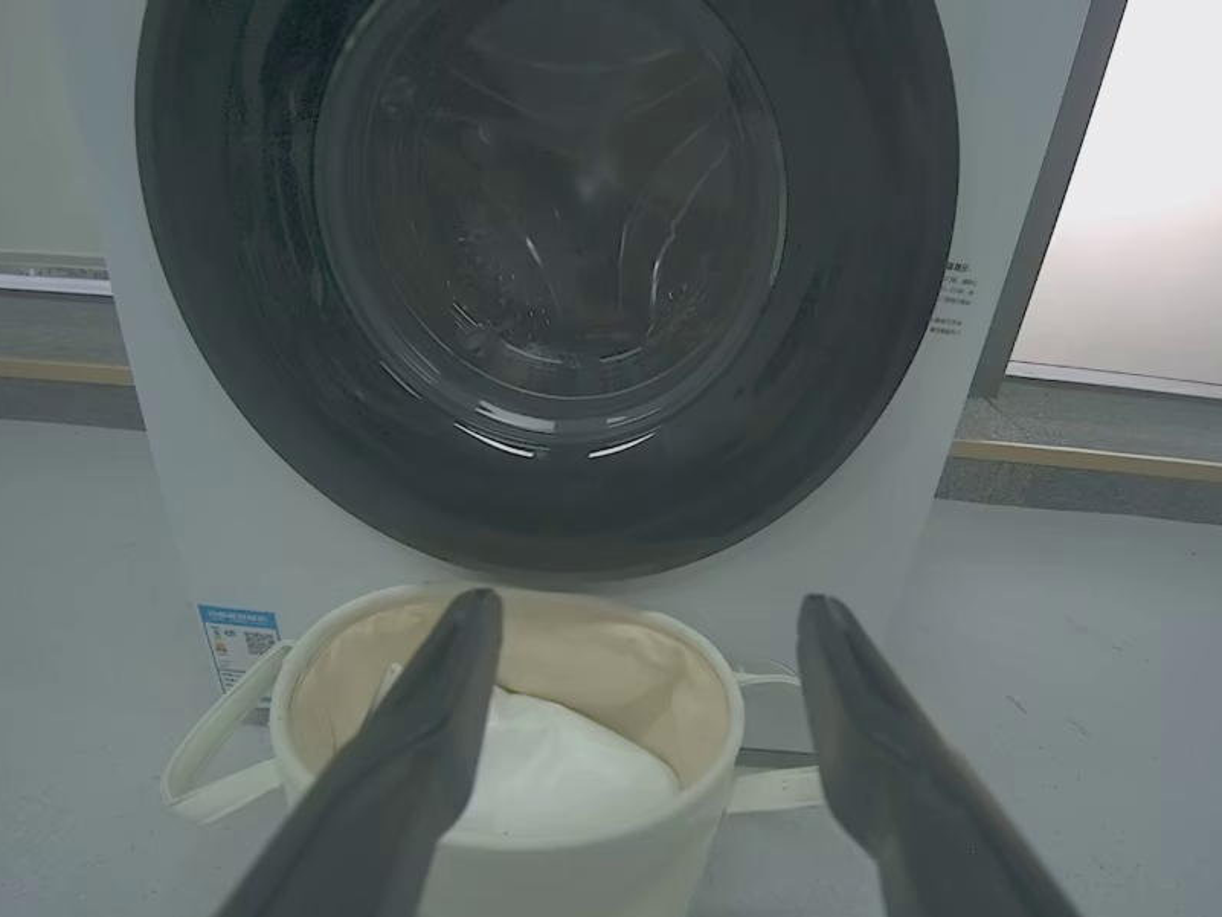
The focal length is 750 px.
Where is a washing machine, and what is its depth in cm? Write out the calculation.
Position in the image: (560, 254)
Edges: (125, 341), (983, 341)
Apparent span = 983 - 125 = 858 px
True span ~ 59.8 cm
Distance = focal length * true span / apparent span = 750 * 59.8 / 858 = 52.3 cm
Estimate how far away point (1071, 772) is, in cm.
79.9
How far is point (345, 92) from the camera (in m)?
0.452
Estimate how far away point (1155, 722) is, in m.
0.879
